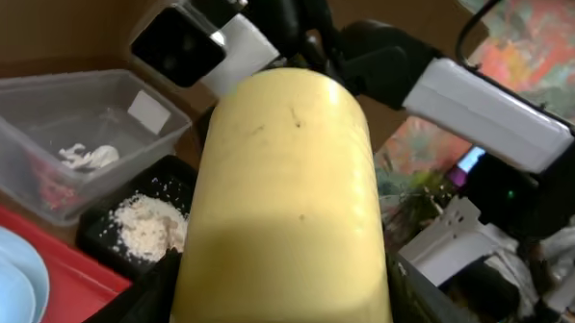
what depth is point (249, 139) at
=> 0.091 m from the camera.
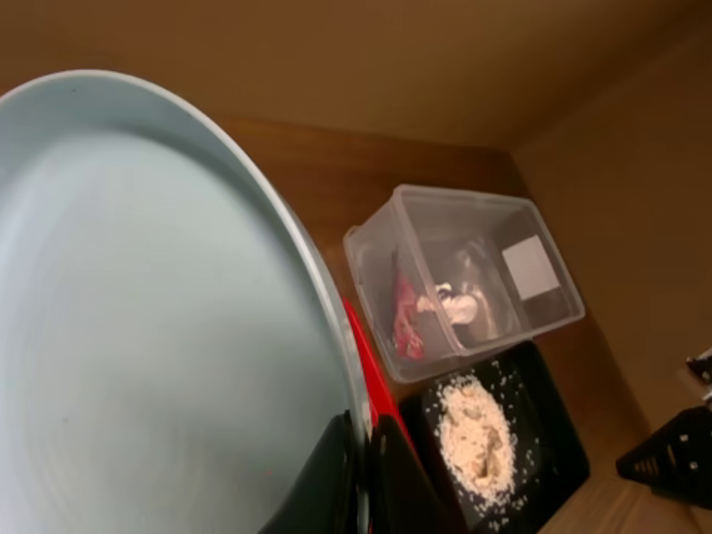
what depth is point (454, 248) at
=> 0.681 m from the camera.
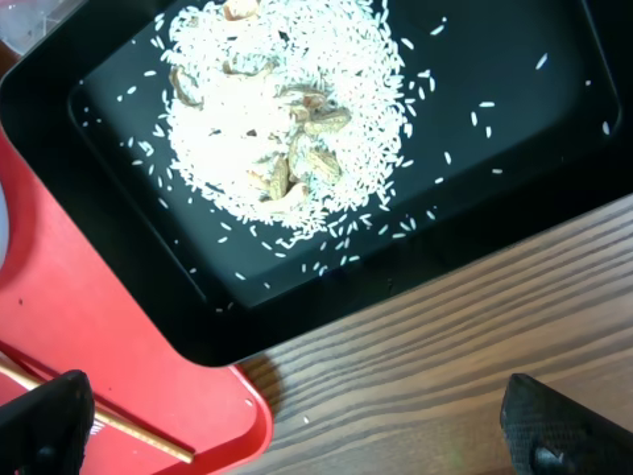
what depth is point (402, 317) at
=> 0.266 m from the camera.
